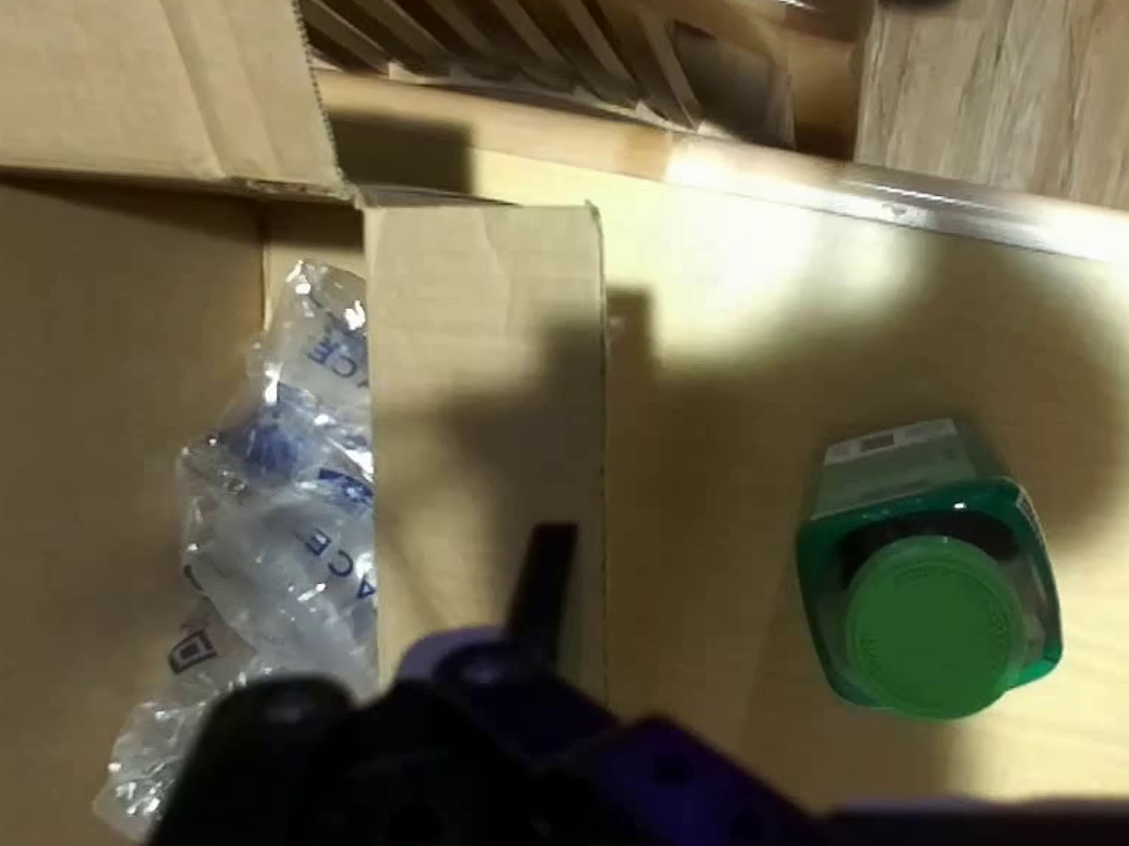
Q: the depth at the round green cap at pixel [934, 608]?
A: 34.1 centimeters
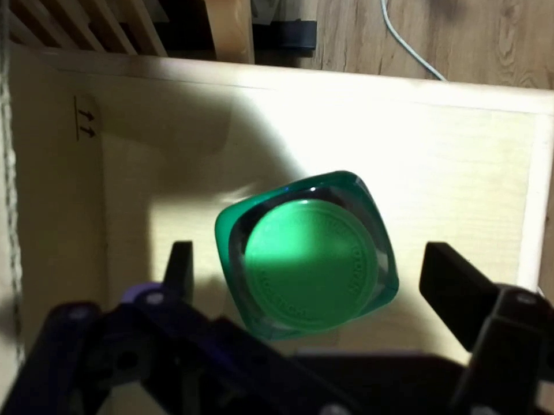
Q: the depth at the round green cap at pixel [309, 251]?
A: 17.7 centimeters
